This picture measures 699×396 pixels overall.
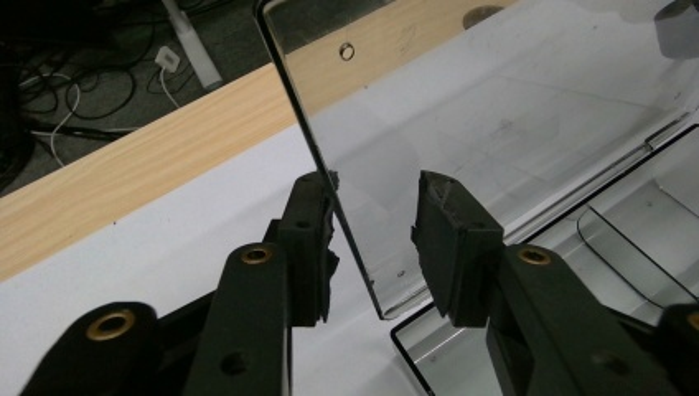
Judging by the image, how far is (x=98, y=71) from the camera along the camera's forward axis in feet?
4.300

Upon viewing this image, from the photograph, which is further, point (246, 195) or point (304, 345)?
point (246, 195)

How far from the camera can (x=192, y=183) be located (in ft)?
0.800

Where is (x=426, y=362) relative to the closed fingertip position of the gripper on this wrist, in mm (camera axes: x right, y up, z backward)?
(27, -78, -62)

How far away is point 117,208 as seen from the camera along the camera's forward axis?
26.5 centimetres

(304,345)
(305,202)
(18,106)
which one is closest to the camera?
(305,202)

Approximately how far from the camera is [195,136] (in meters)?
0.293

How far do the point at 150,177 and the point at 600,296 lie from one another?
0.305 m

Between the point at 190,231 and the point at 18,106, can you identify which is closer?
the point at 190,231

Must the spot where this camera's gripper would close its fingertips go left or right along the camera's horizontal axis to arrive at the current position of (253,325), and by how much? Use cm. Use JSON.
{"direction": "left", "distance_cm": 2.5}

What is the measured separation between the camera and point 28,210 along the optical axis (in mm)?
273

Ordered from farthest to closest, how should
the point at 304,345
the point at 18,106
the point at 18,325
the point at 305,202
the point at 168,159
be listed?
the point at 18,106
the point at 168,159
the point at 18,325
the point at 304,345
the point at 305,202

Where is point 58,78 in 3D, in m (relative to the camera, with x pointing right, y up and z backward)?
(-1.077, 0.444, -1.313)

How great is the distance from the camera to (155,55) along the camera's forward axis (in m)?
1.324

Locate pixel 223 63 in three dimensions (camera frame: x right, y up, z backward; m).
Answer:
(-0.456, 0.487, -1.287)

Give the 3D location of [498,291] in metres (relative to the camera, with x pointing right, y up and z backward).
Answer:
(0.031, -0.019, -0.074)

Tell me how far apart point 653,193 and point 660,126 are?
0.166 feet

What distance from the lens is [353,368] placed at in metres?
0.177

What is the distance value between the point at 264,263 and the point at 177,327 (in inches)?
0.79

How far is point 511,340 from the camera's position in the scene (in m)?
0.071

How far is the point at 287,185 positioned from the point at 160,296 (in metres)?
0.099

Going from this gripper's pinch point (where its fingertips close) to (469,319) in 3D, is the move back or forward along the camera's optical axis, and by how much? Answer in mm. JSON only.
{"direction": "back", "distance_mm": 27}

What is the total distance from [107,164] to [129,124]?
3.446ft

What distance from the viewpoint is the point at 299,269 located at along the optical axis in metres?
0.081

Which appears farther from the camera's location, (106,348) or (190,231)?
(190,231)

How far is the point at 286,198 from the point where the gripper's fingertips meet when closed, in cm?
12.9

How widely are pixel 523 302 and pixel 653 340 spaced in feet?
0.079
